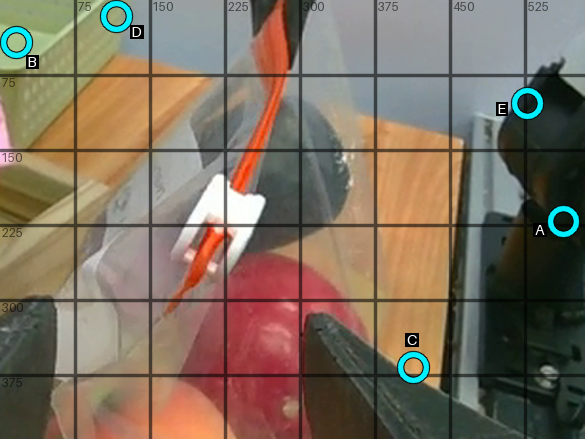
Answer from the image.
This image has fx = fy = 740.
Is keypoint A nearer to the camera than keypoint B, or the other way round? Keypoint A.
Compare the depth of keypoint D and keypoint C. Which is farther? Keypoint D.
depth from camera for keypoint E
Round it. 46cm.
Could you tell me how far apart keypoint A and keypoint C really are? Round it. 12cm.
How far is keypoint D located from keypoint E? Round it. 43cm.
